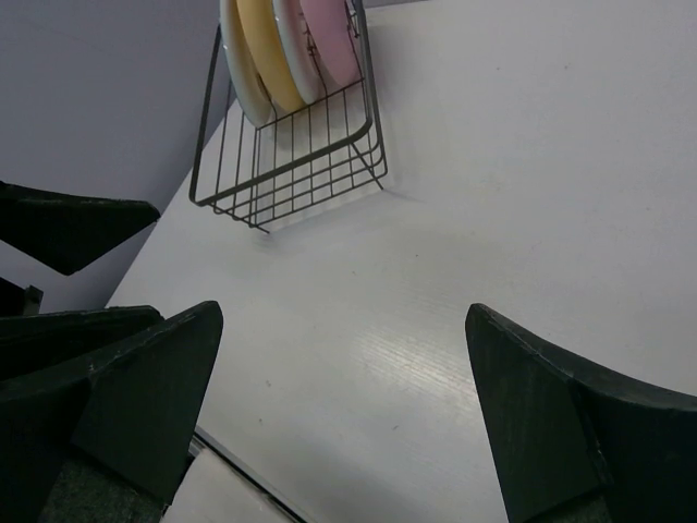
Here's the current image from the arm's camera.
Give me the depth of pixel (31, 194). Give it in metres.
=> About 0.239 m from the camera.
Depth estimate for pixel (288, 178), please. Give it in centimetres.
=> I'd estimate 62.9 cm.
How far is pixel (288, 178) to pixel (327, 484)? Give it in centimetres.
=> 40.8 cm or so.
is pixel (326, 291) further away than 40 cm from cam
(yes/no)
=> yes
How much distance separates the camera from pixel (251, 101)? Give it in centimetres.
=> That's 60.0 cm.
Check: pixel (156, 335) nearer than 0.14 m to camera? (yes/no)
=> yes
